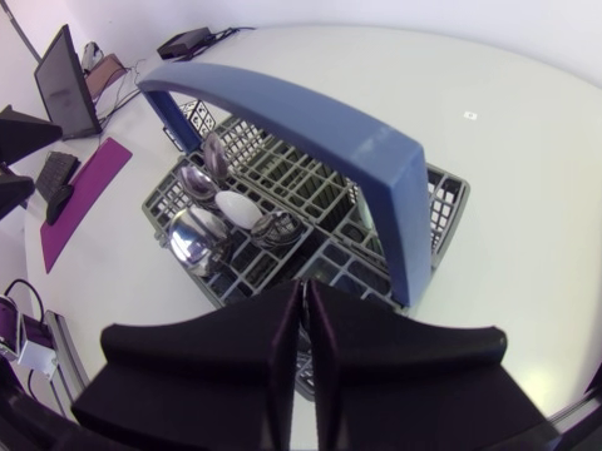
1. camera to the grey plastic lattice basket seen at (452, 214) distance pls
~0.141 m
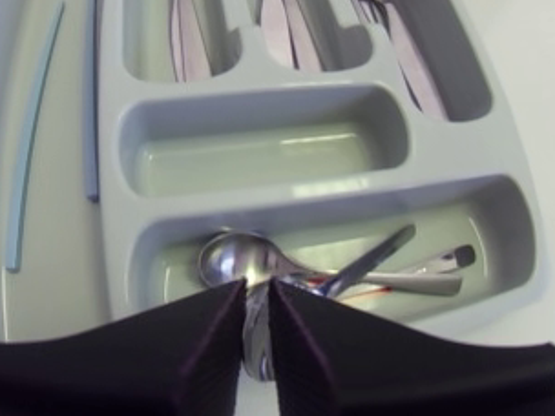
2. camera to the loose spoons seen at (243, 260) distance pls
~0.167 m
